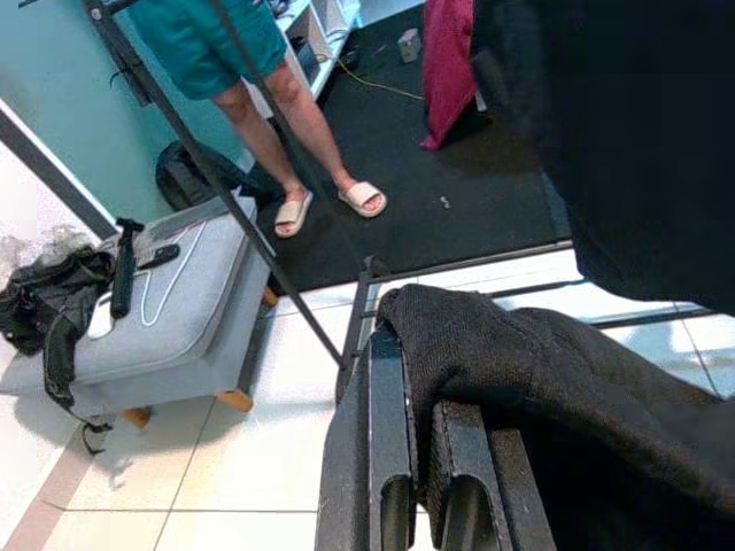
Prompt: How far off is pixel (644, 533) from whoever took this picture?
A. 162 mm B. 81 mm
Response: B.

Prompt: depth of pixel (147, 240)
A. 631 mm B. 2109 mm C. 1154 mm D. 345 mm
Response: C.

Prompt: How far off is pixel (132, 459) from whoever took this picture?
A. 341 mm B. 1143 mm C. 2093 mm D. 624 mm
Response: B.

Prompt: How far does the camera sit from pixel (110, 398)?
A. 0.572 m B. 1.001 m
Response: B.

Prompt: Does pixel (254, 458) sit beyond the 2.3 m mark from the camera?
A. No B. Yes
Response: A.

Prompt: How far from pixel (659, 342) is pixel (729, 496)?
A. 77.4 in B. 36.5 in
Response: B.

